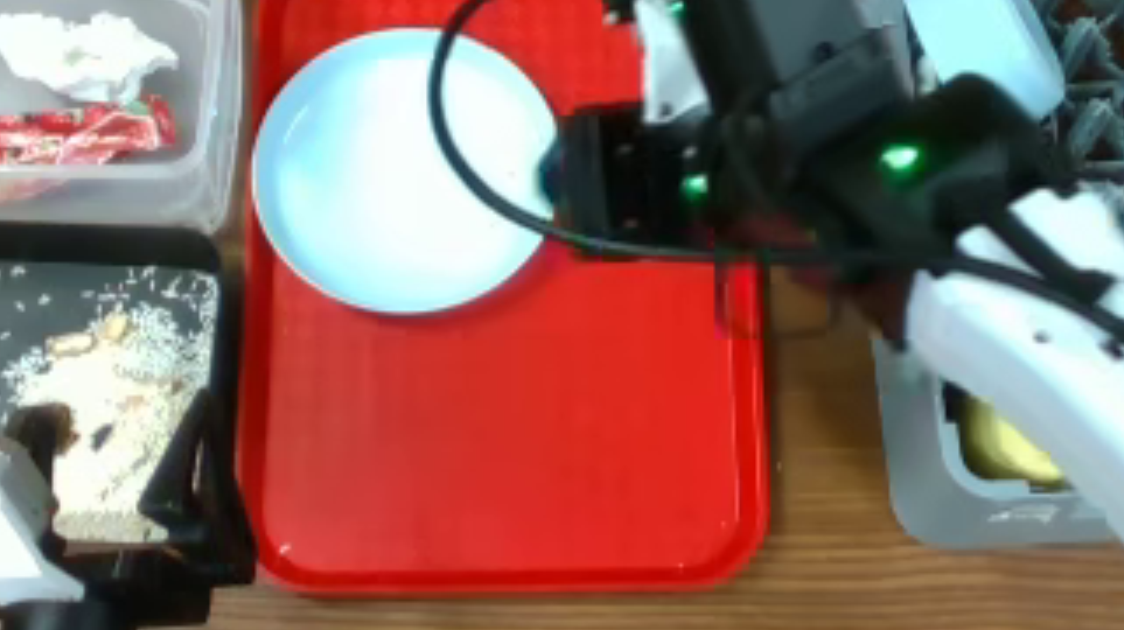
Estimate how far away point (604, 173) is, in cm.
66.2
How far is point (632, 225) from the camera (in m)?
0.67
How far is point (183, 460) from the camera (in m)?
0.69
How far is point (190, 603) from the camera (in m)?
0.70
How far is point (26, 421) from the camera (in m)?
0.76
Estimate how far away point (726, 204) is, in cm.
63.8
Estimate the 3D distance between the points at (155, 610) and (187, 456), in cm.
7.1
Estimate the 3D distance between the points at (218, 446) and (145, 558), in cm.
7.2
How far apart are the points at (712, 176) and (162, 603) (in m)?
0.30
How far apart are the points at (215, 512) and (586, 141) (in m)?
0.24
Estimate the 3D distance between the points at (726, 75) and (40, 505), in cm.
40.1
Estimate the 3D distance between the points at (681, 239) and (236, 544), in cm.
23.6
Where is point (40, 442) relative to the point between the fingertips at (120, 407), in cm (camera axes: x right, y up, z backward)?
-4.3, -1.7, -1.7
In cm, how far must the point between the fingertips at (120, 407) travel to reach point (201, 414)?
5.6
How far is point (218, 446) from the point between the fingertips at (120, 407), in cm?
5.9
